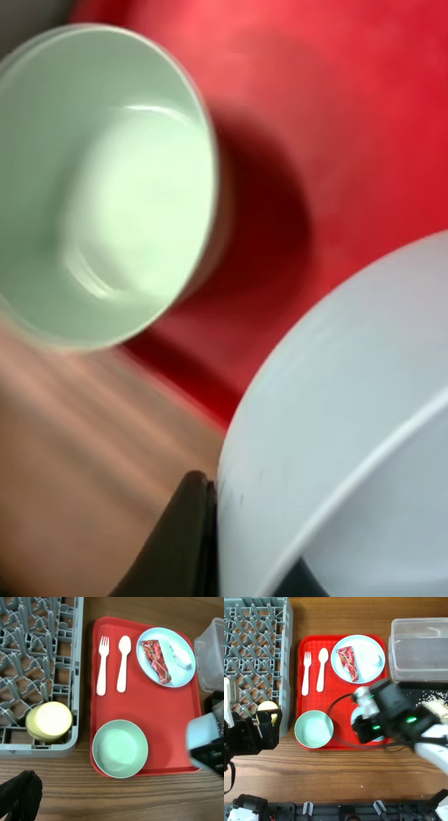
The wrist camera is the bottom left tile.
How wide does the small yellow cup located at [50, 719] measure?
7.8 cm

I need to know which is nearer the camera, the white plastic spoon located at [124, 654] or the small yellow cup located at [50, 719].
The small yellow cup

